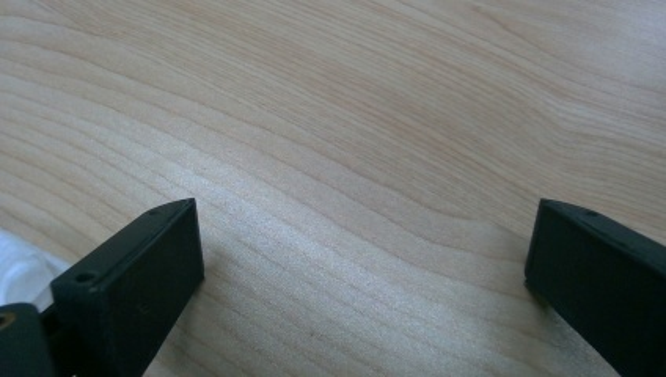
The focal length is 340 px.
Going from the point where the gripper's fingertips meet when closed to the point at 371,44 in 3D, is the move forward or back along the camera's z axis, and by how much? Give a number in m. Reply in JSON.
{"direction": "forward", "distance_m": 0.028}

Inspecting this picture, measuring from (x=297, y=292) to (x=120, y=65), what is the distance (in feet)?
0.38

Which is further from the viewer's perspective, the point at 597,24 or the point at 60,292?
the point at 597,24

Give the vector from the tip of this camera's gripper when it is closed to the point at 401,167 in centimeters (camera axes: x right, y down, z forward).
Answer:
(1.4, -1.6, 0.3)

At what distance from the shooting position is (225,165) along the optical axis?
11.6cm

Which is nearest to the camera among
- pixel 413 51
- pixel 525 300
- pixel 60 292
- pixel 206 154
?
pixel 60 292

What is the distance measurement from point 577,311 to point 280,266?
0.07 metres

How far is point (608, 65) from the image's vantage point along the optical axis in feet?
0.44

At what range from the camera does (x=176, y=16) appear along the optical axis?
0.15 meters

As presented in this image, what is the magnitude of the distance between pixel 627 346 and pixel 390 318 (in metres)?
0.05

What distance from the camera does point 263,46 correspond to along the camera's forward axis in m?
0.14

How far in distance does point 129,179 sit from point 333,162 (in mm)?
69

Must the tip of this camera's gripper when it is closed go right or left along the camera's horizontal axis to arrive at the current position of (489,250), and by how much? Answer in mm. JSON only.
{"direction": "right", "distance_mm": 39}

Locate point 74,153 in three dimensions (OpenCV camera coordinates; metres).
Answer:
(-0.090, -0.013, 0.119)

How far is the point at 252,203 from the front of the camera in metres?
0.11

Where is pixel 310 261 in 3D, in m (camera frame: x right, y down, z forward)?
(-0.006, 0.021, 0.101)

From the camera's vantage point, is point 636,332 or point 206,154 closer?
point 636,332

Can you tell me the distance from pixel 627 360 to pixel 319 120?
10.2 cm

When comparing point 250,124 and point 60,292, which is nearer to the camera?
point 60,292

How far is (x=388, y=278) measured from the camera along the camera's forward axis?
0.325 ft

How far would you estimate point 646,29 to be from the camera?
0.14 m

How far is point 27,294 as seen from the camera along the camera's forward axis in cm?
8.3

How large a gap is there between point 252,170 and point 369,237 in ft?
0.15

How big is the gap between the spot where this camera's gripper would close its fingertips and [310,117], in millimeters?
40

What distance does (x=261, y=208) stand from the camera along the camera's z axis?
0.11 m

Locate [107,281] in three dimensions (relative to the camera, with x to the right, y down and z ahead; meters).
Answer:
(-0.036, 0.015, 0.055)

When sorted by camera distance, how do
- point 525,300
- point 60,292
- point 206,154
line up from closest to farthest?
point 60,292, point 525,300, point 206,154
